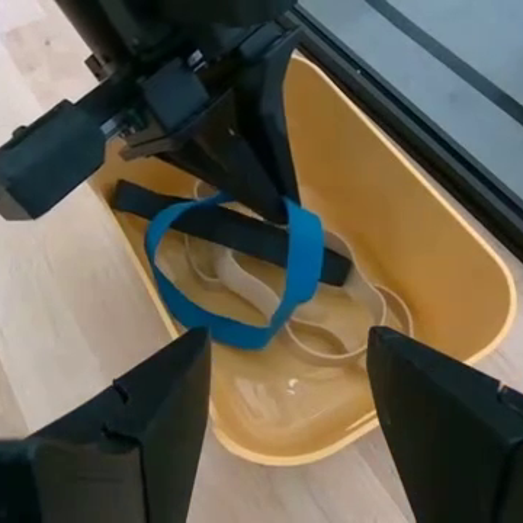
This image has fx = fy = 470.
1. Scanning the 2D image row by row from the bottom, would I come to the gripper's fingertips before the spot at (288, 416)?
No
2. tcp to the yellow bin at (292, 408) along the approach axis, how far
11.0 centimetres
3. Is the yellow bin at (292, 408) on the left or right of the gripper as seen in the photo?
Right
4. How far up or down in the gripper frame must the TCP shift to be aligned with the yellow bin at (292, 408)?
10.3 centimetres down
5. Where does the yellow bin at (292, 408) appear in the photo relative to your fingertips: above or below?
Below
